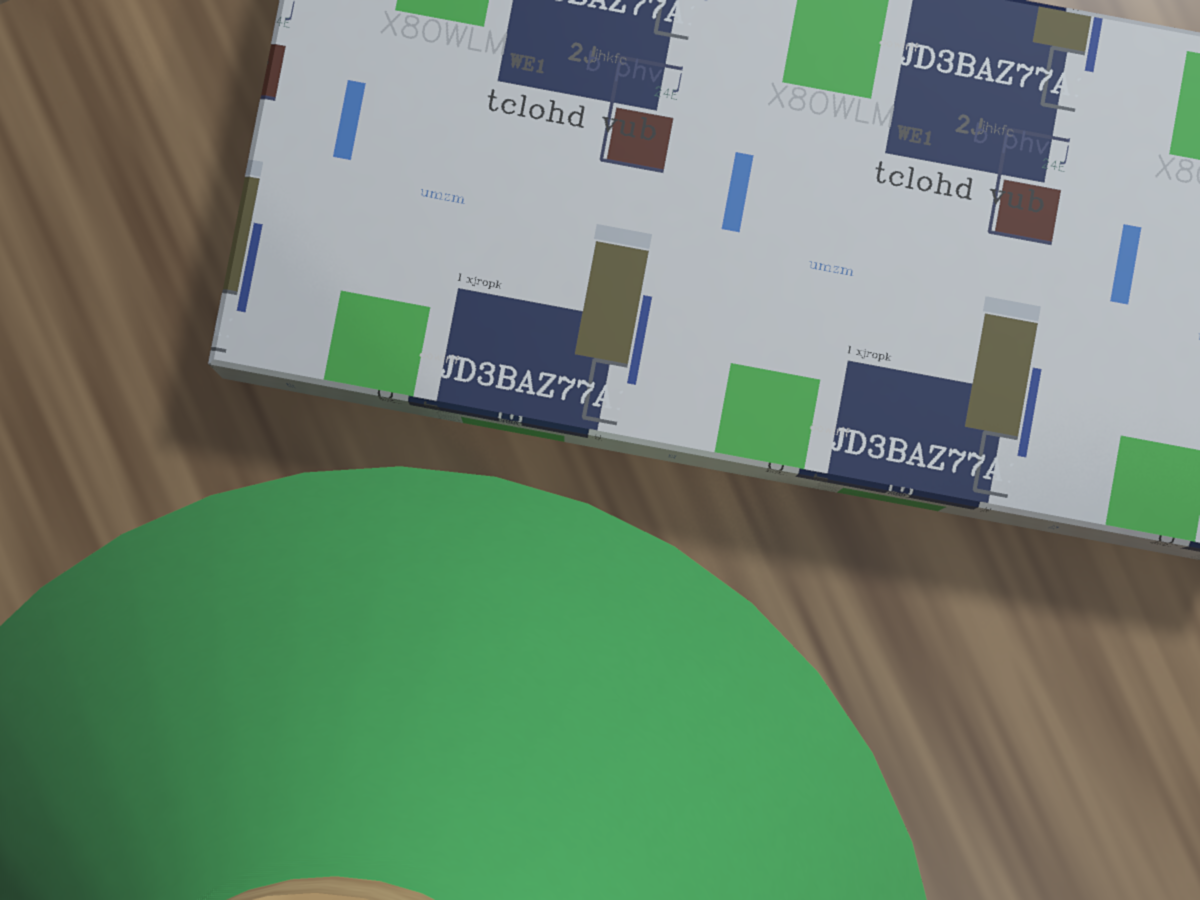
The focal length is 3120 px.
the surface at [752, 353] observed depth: 46.2 centimeters.
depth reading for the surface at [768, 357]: 46.2 centimeters.
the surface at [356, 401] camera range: 47.9 centimeters.
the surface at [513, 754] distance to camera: 21.1 centimeters.
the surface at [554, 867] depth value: 20.2 centimeters.
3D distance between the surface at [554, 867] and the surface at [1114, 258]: 28.0 centimeters.
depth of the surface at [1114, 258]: 46.4 centimeters.
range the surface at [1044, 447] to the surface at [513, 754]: 26.2 centimeters.
